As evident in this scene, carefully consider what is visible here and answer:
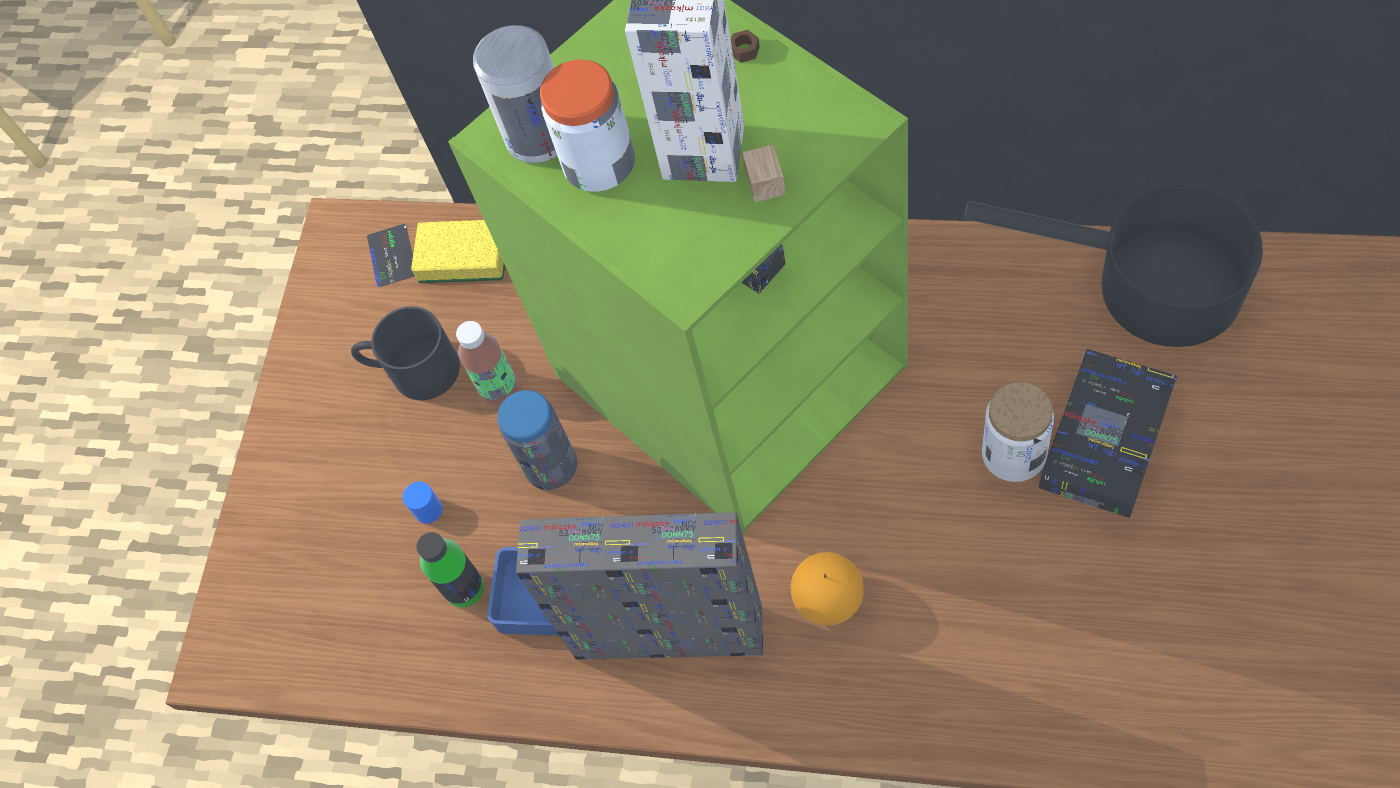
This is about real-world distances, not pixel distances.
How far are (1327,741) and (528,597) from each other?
86.9cm

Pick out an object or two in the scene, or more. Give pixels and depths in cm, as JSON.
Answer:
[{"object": "nut", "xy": [742, 40], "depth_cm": 139.7}, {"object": "mug", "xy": [409, 347], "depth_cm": 185.8}]

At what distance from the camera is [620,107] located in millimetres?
1281

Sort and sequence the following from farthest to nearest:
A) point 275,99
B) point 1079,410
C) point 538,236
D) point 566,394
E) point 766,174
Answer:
point 275,99 > point 566,394 > point 1079,410 > point 538,236 > point 766,174

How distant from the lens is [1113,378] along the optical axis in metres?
1.679

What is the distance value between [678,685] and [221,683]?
531mm

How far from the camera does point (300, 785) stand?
7.904ft

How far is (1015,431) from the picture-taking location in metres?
1.574

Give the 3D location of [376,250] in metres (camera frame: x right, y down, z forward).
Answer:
(-0.427, -0.189, 1.937)

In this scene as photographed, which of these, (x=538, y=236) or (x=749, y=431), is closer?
(x=538, y=236)

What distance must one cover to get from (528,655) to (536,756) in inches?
30.89

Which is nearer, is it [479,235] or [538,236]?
[538,236]

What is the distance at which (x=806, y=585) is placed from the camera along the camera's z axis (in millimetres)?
1581

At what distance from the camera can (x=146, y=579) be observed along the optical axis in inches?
102.97

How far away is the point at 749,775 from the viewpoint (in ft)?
7.626

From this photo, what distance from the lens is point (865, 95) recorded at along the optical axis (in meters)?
1.356

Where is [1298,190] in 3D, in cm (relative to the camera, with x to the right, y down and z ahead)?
(91.7, -31.2, 224.8)

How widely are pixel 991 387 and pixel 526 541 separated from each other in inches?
24.58
